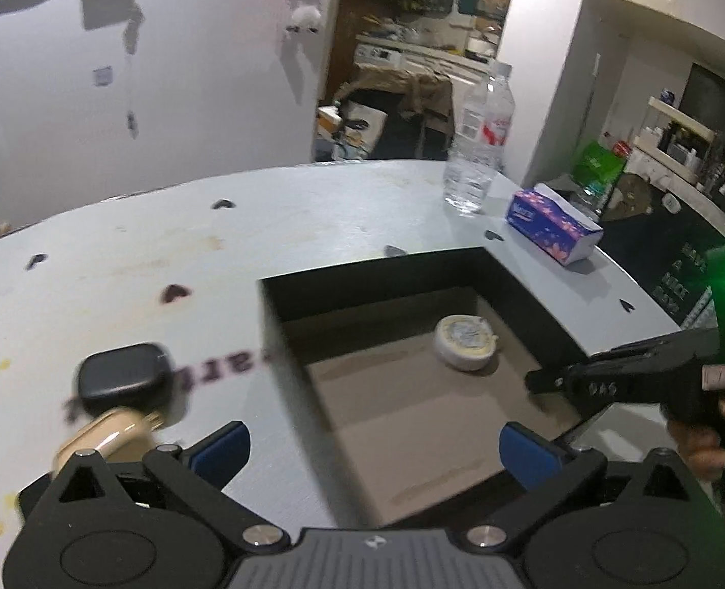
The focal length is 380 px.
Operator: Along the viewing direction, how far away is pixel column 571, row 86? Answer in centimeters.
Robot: around 137.6 cm
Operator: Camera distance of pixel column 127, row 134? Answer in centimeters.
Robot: around 87.7 cm
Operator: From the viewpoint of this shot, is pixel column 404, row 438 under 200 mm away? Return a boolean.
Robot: false
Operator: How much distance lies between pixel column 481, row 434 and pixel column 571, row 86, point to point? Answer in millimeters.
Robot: around 1794 mm
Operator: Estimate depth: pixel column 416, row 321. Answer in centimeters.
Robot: around 33.0 cm
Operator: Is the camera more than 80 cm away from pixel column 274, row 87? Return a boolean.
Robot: true
